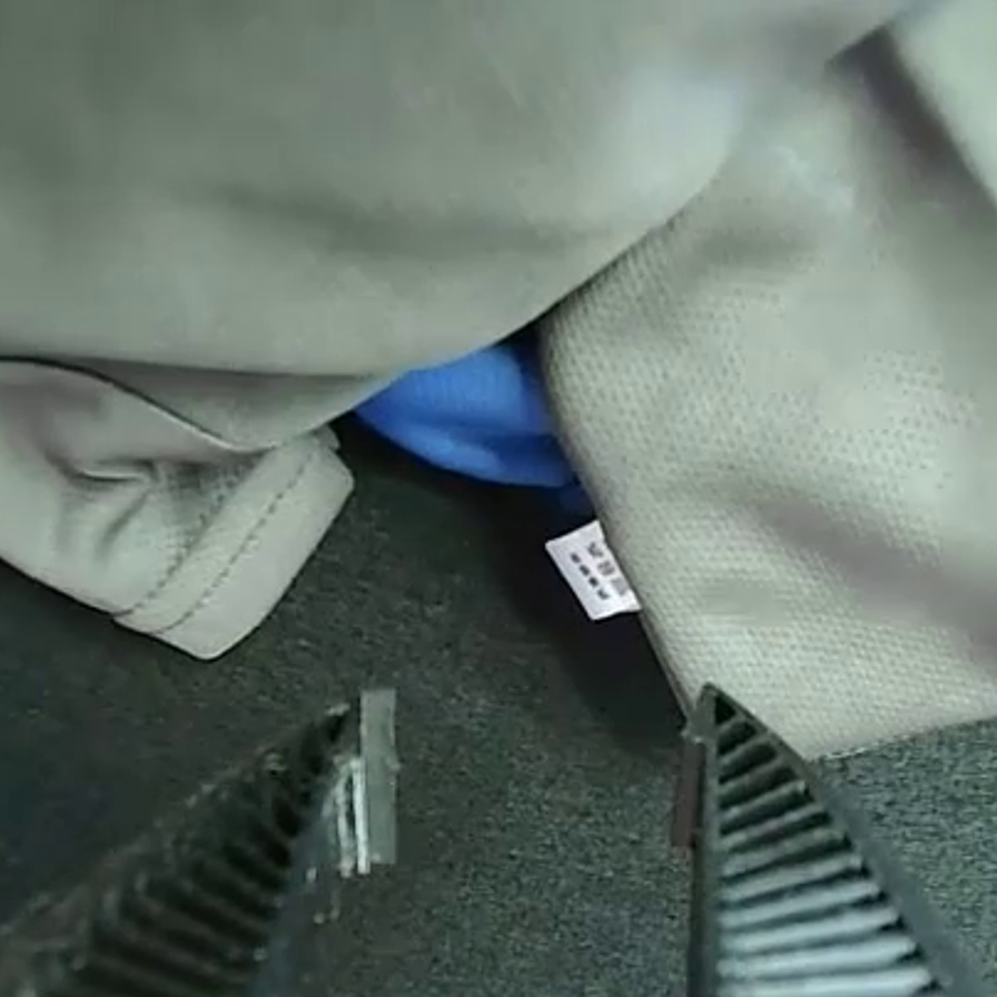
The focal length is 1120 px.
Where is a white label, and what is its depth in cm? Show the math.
Pixel: (591, 566)
Edges: (570, 533), (611, 615)
Apparent size = sqrt((611 - 570)**2 + (615 - 533)**2) = 92 px
Real size ~ 1.5 cm
Distance from the camera = focal length * real size / apparent size = 1120 * 1.5 / 92 = 18.3 cm
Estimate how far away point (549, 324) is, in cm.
15.1
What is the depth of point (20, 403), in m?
0.155
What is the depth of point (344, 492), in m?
0.173
